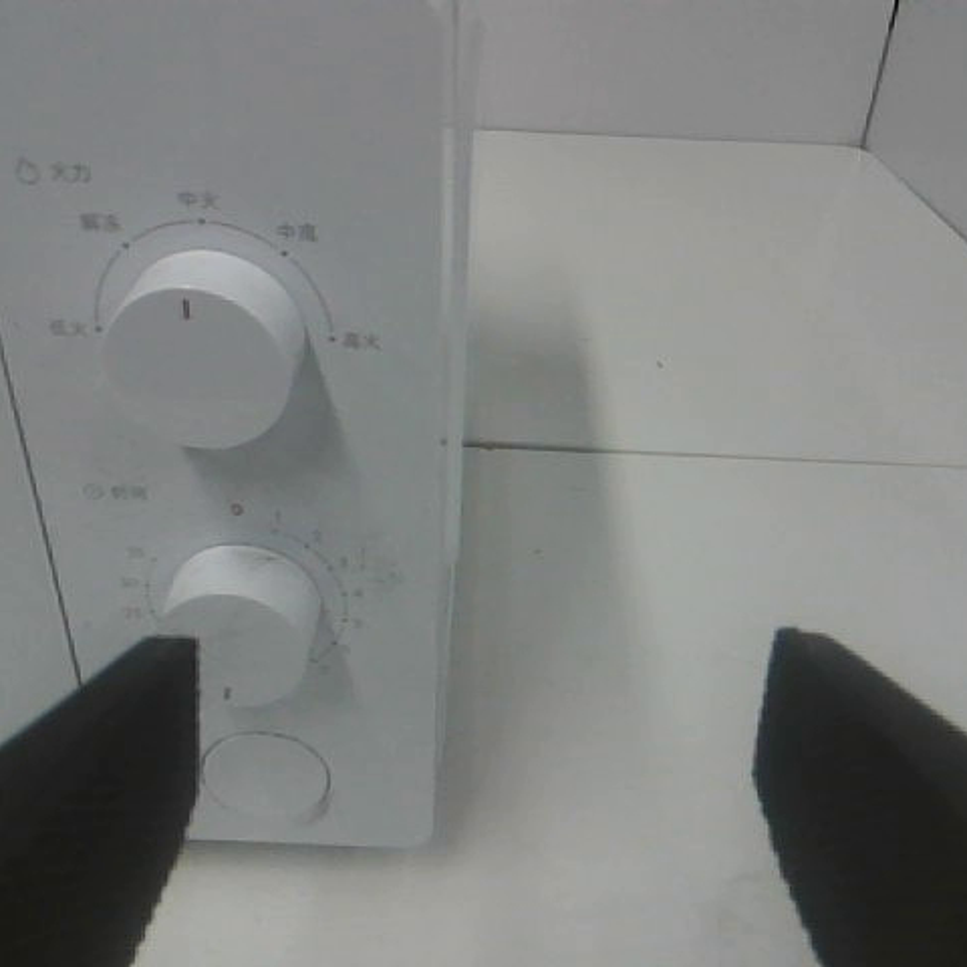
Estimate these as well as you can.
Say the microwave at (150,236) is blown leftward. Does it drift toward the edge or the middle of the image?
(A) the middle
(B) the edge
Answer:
(B)
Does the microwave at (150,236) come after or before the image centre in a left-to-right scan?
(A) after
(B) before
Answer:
(B)
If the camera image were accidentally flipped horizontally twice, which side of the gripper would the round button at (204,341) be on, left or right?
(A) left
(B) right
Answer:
(A)
